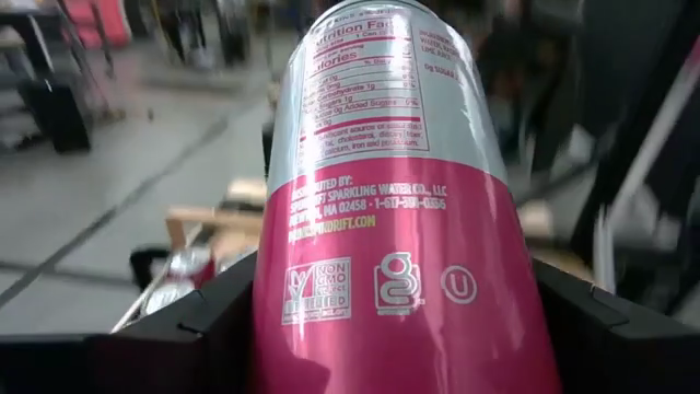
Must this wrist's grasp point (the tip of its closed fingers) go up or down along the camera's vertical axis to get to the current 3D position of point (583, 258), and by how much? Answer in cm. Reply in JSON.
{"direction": "down", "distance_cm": 9.1}

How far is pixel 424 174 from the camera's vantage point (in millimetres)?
73

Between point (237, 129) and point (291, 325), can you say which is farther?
point (237, 129)

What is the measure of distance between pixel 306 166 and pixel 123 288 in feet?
6.569

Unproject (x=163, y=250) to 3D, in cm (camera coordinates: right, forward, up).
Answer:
(-31.9, 59.5, -8.4)

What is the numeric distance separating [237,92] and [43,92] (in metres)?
2.140

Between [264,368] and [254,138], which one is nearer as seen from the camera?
[264,368]

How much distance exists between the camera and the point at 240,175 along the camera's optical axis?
2.741 m

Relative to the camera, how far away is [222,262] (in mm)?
464

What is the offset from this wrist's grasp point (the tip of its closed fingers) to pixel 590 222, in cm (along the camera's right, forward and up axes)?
(42.7, 53.6, -2.2)

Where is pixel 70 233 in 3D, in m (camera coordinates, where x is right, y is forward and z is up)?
(-1.652, 2.054, -0.197)

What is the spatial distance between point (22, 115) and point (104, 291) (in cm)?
258.5

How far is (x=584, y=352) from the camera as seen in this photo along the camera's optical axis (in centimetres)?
6.6

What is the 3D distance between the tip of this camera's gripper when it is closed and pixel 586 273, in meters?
0.691

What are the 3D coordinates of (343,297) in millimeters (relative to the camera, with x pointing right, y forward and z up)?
(-1, 63, -17)

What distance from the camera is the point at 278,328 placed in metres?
0.066

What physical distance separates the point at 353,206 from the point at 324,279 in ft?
0.050

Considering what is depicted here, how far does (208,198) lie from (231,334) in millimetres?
2561

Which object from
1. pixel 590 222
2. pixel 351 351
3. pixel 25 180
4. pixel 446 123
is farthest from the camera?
pixel 25 180

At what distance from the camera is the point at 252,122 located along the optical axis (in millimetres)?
3737

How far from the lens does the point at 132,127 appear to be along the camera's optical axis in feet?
11.392

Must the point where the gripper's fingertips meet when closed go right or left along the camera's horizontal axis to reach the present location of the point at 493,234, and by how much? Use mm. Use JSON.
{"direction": "right", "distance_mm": 19}

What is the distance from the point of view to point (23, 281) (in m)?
1.721

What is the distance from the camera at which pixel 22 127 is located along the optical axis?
10.193 ft

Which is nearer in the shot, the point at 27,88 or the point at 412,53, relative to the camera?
the point at 412,53

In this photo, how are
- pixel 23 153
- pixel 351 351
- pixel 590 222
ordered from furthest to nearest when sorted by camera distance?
pixel 23 153, pixel 590 222, pixel 351 351

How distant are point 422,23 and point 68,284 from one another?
219.2 cm
